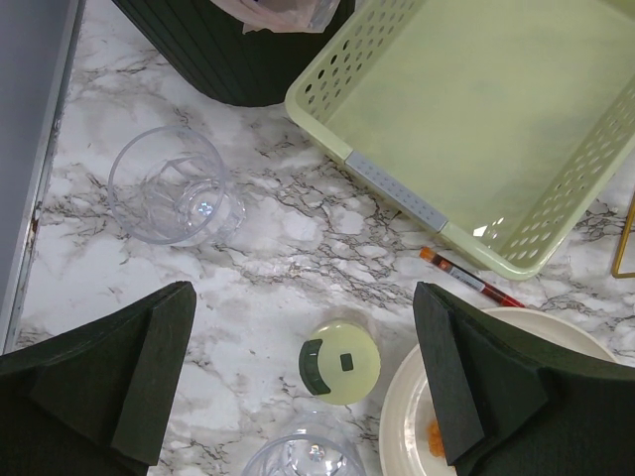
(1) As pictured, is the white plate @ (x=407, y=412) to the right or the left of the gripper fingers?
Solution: right
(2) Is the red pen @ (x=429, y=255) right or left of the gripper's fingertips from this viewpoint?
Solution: right
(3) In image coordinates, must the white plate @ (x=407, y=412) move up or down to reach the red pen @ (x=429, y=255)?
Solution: up
